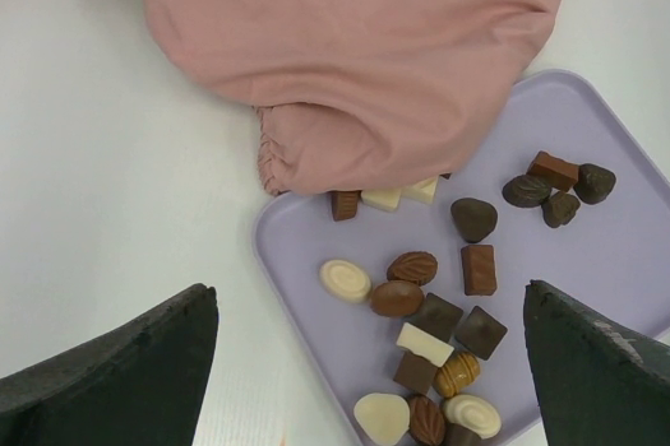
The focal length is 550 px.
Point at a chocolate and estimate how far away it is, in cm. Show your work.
Pixel: (477, 254)
Endpoints: (476, 245), (481, 295)
Span in the image = sqrt((481 - 476)^2 + (295 - 245)^2) = 50 px
Physical span ≈ 3.5 cm
Distance from the camera = focal length * physical span / span in the image = 550 * 3.5 / 50 = 38.5 cm
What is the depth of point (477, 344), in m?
0.367
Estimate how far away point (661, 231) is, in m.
0.426
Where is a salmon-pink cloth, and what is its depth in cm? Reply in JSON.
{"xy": [361, 23], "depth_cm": 41.3}
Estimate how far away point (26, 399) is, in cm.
7.4
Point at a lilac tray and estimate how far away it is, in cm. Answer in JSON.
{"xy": [636, 260], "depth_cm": 41.5}
